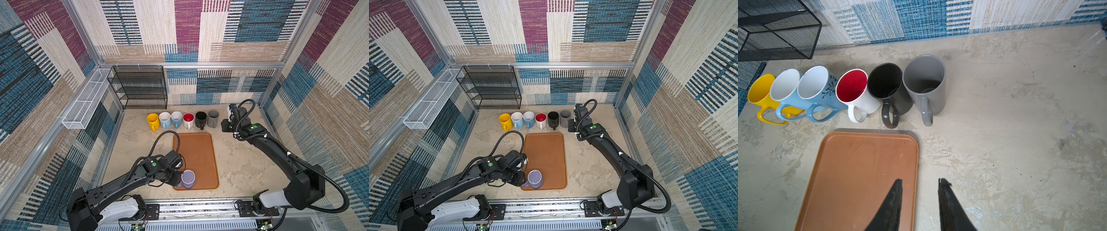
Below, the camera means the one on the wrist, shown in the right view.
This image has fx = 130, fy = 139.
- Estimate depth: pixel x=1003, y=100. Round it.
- Its depth is about 31 cm.
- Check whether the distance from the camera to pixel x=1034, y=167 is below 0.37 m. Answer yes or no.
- Yes.
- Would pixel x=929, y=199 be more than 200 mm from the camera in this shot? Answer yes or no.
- Yes.
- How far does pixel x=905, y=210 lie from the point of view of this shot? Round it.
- Depth: 27 cm.
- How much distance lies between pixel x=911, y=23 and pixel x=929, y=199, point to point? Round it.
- About 45 cm apart.
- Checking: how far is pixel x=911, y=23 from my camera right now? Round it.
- Close to 40 cm.
